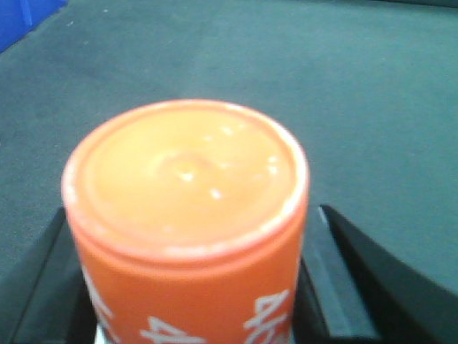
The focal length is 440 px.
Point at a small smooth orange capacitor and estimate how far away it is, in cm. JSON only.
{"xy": [186, 212], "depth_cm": 7.4}
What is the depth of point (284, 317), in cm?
7.7
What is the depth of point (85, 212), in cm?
7.5
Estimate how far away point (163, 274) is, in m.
0.069
